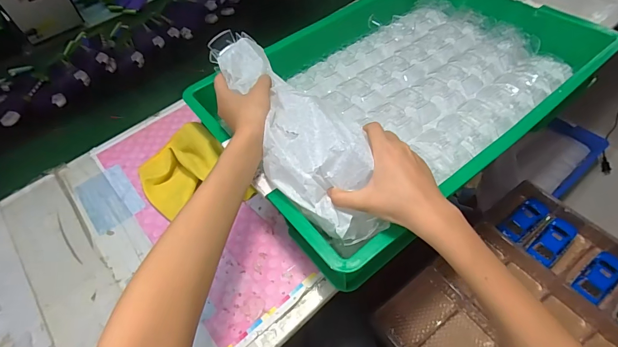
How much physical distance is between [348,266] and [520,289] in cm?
14.9

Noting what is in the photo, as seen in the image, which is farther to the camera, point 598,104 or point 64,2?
point 598,104

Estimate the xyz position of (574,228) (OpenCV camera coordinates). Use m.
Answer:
(0.533, 0.111, 0.701)

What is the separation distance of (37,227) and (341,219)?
435 mm

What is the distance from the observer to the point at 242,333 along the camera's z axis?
0.384 m

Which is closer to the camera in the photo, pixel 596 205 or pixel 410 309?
pixel 410 309

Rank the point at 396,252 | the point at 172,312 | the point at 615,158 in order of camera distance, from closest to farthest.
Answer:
the point at 172,312 < the point at 396,252 < the point at 615,158

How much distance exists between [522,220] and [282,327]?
570 millimetres

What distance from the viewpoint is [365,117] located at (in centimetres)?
52.8

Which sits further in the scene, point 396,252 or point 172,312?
point 396,252

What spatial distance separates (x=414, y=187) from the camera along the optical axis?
323 mm

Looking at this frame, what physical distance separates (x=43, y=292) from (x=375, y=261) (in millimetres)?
405

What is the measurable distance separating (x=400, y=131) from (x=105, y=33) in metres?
0.712

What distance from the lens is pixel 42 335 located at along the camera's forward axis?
399mm

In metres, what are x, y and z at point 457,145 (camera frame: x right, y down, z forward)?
(0.200, -0.038, 0.472)

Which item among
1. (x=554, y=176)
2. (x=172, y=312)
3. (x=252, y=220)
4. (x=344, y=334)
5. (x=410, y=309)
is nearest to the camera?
(x=172, y=312)

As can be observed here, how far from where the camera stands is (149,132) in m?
0.588

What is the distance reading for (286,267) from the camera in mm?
426

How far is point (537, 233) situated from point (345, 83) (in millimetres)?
490

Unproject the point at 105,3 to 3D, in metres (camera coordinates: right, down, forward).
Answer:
(-0.517, -0.433, 0.889)

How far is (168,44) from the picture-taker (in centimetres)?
72.0

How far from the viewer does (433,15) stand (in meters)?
0.661

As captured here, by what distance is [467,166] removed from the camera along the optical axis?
40.3cm
